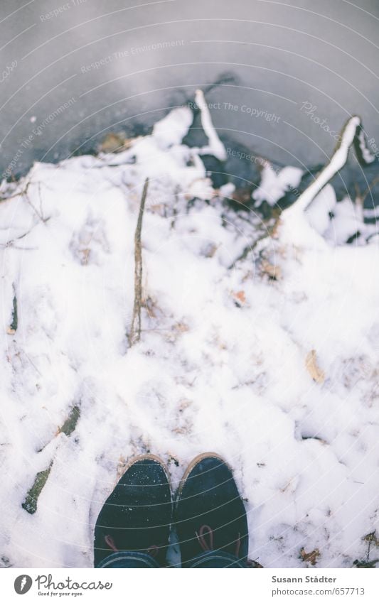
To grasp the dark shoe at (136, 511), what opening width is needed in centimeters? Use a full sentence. The real width of the dark shoe at (136, 511) is roughly 9 cm.
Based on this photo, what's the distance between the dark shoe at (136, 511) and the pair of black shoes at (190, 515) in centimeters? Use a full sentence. The pair of black shoes at (190, 515) lies at a distance from the dark shoe at (136, 511) of about 7 cm.
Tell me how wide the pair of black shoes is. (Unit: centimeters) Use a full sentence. The span of the pair of black shoes from edge to edge is 20 cm.
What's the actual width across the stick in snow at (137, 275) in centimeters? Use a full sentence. For the stick in snow at (137, 275), the width is 1 cm.
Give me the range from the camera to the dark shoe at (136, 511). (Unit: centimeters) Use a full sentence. The z-distance from the camera to the dark shoe at (136, 511) is 58 cm.
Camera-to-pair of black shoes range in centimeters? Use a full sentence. The picture puts the pair of black shoes at a depth of 58 cm.
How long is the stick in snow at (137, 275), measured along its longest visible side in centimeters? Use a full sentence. The maximum extent of the stick in snow at (137, 275) is roughly 23 cm.
